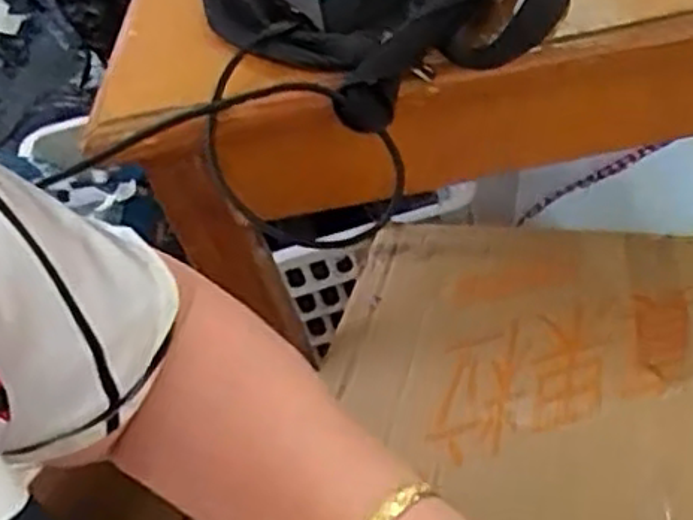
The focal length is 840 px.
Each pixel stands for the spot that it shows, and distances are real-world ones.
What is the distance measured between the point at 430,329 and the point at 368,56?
0.294 metres

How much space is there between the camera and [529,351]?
684 mm

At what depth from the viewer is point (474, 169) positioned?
58.4cm

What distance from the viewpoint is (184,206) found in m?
0.611

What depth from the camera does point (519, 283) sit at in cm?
73.7

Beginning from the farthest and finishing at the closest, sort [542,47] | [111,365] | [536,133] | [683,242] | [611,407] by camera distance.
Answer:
[683,242] > [611,407] > [536,133] > [542,47] > [111,365]

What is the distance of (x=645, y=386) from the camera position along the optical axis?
63.9cm

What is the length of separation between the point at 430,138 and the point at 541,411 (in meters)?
0.237

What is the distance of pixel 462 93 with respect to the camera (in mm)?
522

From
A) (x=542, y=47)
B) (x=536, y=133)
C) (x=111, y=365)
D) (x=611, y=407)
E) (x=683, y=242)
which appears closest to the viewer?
(x=111, y=365)

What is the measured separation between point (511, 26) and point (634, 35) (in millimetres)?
79

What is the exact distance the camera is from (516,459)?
0.640 m

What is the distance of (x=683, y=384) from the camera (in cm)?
62.9

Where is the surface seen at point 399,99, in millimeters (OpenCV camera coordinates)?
(33, -100, 518)

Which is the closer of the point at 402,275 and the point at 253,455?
the point at 253,455

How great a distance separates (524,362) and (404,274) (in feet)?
0.515

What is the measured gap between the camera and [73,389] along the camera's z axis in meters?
0.340

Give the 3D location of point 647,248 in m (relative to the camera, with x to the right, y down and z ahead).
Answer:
(0.272, -0.008, 0.732)

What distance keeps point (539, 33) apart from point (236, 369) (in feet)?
0.889

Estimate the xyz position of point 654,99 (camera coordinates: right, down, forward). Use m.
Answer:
(0.211, -0.109, 0.541)

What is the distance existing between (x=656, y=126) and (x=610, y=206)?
49.4cm

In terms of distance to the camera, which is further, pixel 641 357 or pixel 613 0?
pixel 641 357
